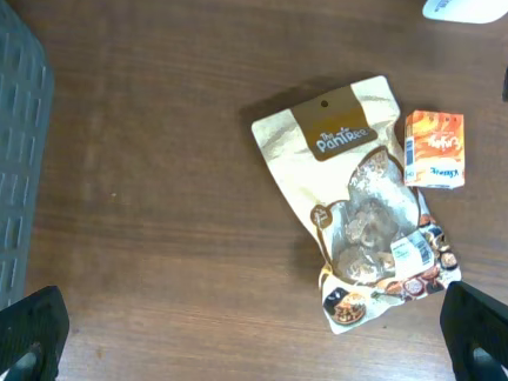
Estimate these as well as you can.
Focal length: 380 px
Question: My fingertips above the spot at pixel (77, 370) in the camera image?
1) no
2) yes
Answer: 2

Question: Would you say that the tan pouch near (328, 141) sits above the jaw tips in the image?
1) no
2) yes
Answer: 2

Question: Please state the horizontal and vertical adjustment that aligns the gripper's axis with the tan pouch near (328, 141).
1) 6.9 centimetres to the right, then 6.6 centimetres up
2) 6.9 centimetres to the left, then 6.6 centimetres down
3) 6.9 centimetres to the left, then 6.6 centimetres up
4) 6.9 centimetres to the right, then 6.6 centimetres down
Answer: 4

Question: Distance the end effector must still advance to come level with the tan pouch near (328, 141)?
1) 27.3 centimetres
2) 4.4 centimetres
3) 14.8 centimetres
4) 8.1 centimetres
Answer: 1

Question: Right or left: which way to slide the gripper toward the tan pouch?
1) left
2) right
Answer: 2

